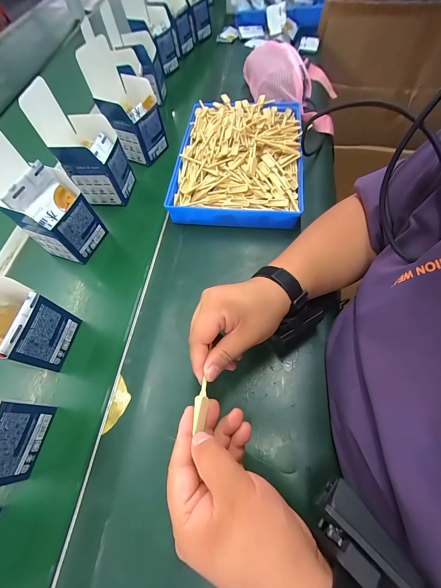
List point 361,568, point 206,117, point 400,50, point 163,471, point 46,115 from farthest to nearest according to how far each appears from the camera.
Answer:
point 400,50 > point 206,117 > point 46,115 > point 163,471 > point 361,568

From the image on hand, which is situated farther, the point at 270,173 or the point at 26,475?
the point at 270,173

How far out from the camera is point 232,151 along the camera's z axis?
0.472 m

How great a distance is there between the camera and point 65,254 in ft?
1.407

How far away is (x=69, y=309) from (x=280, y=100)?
1.929ft

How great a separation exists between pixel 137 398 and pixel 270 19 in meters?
1.031

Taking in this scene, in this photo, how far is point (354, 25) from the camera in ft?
2.428

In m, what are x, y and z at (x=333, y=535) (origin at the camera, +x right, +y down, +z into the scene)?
(0.080, 0.169, 0.178)

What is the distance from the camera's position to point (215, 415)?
24.1 centimetres

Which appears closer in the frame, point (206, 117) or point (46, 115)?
point (46, 115)

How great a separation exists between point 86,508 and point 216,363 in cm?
22.6

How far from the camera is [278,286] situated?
0.285 metres

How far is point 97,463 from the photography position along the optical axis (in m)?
0.304

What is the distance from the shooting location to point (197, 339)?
0.810 ft

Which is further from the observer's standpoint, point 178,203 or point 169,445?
point 178,203

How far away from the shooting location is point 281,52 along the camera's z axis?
2.026ft

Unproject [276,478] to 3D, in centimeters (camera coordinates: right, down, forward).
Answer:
(6.2, 20.5, 28.3)

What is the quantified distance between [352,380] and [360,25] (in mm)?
1041

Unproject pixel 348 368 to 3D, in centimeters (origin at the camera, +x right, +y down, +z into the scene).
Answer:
(14.5, 8.4, 28.8)

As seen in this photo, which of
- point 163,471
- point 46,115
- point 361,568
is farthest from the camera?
point 46,115

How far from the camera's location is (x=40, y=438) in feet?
1.029

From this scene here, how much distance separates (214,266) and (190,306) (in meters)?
0.079

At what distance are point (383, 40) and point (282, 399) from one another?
1.108 m
